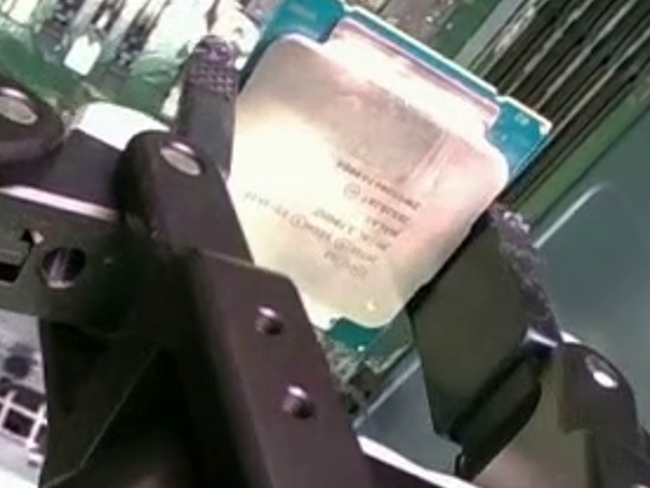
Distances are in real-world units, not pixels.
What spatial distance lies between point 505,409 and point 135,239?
0.185 feet

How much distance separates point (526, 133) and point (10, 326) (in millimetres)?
262

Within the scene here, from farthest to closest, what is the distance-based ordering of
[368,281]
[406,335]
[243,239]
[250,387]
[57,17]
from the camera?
1. [406,335]
2. [57,17]
3. [368,281]
4. [243,239]
5. [250,387]

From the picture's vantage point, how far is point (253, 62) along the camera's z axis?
0.135 metres

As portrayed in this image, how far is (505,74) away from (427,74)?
5.68 inches

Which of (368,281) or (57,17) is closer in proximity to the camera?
(368,281)

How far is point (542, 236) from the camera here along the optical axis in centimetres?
30.2

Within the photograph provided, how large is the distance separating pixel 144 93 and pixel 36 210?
0.621ft

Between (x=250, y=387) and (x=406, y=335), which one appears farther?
(x=406, y=335)

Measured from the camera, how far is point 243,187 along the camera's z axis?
143 millimetres

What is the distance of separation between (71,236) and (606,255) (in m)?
0.200

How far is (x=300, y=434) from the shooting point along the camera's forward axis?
2.96 inches

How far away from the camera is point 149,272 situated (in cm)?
9.4

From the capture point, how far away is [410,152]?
0.140 meters

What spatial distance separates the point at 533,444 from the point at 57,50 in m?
0.191

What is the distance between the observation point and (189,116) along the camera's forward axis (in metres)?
0.126

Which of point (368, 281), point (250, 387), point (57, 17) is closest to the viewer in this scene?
point (250, 387)

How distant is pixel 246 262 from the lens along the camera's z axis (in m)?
0.093

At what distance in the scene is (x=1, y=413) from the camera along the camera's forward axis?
31.8cm

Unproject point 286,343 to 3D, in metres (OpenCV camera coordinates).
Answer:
(-0.004, 0.009, 0.085)

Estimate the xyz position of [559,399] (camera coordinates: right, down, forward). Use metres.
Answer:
(0.028, 0.019, 0.114)

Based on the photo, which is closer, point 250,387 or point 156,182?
point 250,387

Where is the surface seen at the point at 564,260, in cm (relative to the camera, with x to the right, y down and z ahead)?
(7.2, 0.5, 28.7)
